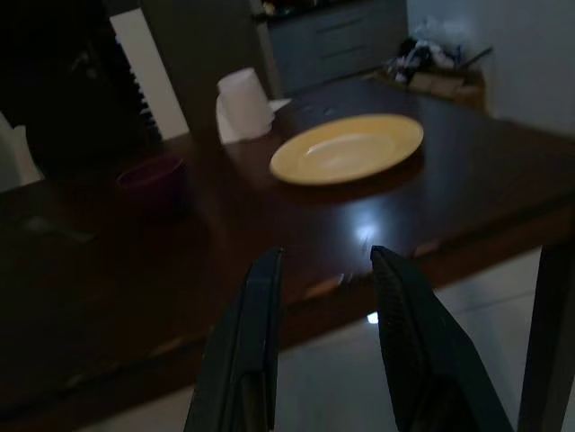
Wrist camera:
i need the depth for the plate near (347, 147)
(Unit: cm) Roughly is fine. Reply in plain English. The depth is 49 cm.
Hey, which is nearer the camera, pixel (308, 268) or pixel (456, 165)? Reply in plain English. pixel (308, 268)
Please verify whether the lens is less than 60 cm from pixel (505, 172). yes
Depth to pixel (44, 384), please. (Unit: cm) Roughly is fine. Reply in plain English. Estimated at 28 cm.
how far past pixel (388, 255) is pixel (362, 126), depth-wise
(Unit: cm) Roughly is fine. Reply in plain English. Estimated 43 cm.
I need the actual distance from the plate near (347, 147) to pixel (456, 165), not the on-screen one. (Unit: cm) Roughly is fine. Reply in plain English. About 16 cm apart.
